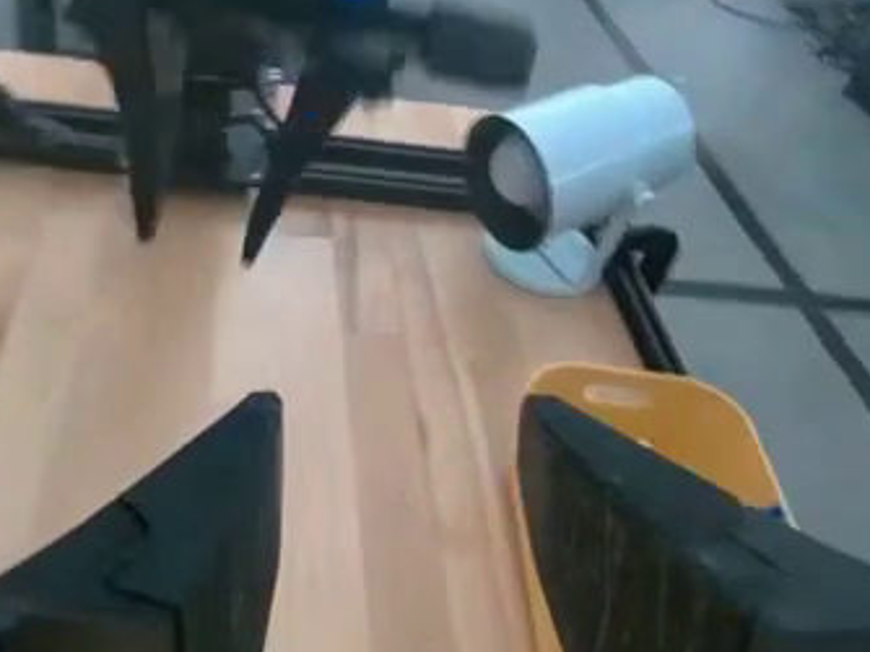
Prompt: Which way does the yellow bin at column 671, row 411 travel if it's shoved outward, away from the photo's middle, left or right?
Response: Right.

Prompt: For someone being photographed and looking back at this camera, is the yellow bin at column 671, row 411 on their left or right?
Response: Left.

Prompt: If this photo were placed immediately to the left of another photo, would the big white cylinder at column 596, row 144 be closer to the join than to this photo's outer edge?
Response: Yes.

